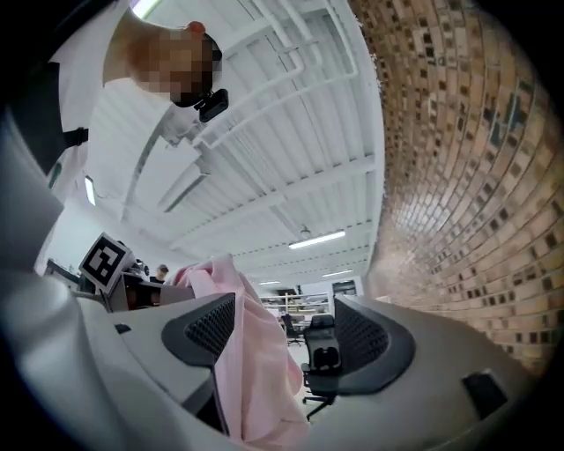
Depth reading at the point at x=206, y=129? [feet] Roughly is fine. 3
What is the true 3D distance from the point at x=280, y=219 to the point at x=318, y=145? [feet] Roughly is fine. 6
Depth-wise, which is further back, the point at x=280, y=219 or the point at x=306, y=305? point at x=306, y=305
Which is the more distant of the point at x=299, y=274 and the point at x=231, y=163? point at x=299, y=274
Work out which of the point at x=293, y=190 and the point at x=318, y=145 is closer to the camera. point at x=318, y=145
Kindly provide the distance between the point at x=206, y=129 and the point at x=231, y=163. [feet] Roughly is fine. 2
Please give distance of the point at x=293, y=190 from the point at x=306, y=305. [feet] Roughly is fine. 17
